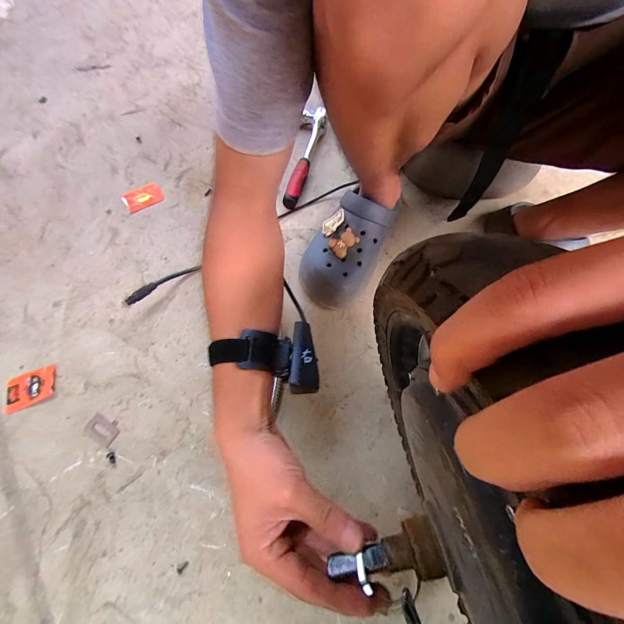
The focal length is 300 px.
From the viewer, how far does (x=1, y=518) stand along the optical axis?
14.74 inches

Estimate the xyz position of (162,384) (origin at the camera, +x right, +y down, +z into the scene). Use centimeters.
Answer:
(-21.7, 10.5, 43.6)

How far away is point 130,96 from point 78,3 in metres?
0.534

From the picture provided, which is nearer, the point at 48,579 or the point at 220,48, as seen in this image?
the point at 220,48

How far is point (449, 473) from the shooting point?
15.7 centimetres

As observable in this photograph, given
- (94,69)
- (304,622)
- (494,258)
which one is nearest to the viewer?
(494,258)

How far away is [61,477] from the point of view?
0.392 meters

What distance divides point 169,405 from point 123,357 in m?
0.110

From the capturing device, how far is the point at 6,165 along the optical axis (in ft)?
2.117

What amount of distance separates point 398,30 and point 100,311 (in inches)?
20.98

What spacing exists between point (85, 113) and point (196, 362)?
0.687m

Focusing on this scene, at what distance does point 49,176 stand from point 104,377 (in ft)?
1.606

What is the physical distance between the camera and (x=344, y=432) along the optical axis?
40.6 centimetres

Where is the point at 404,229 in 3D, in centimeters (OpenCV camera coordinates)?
(16.5, -14.8, 53.5)

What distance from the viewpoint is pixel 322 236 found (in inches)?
18.63

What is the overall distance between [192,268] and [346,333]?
0.938 ft

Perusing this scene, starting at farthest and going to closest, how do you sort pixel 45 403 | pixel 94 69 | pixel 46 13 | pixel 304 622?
pixel 46 13 → pixel 94 69 → pixel 45 403 → pixel 304 622

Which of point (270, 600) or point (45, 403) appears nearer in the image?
point (270, 600)

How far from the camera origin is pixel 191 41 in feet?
2.646

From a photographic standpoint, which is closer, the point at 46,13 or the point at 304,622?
the point at 304,622

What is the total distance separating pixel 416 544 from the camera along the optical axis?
0.194 meters

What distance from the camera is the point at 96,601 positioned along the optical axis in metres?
0.342

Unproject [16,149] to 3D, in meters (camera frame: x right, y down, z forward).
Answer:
(-0.667, -0.366, 0.676)
